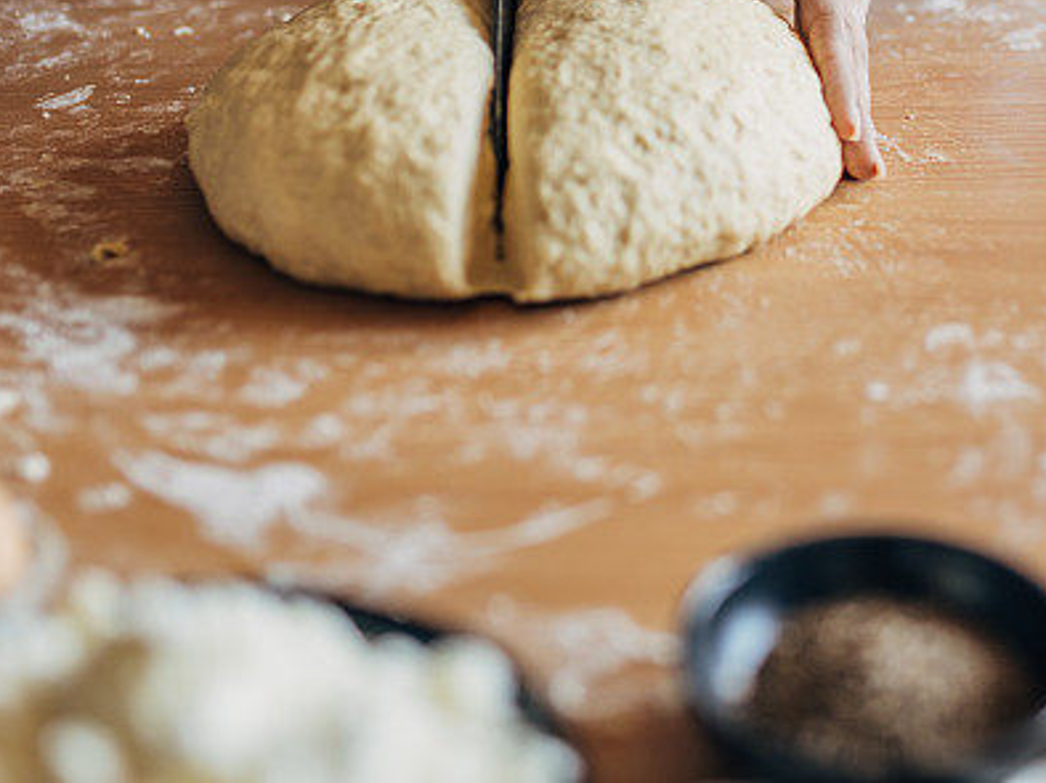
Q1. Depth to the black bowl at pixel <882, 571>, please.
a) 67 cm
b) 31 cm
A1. a

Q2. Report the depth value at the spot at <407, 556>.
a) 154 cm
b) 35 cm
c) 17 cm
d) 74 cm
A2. d

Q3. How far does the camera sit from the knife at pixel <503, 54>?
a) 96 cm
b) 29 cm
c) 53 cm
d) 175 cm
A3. a

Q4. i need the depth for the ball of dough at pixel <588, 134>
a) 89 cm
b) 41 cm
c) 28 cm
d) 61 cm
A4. a

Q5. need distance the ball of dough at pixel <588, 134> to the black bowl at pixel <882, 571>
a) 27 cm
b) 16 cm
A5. a

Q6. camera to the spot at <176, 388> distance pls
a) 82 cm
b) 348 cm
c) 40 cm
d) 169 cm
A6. a

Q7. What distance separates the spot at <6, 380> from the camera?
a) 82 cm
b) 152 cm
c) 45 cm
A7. a

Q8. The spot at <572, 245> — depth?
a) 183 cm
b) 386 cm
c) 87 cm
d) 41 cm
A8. c

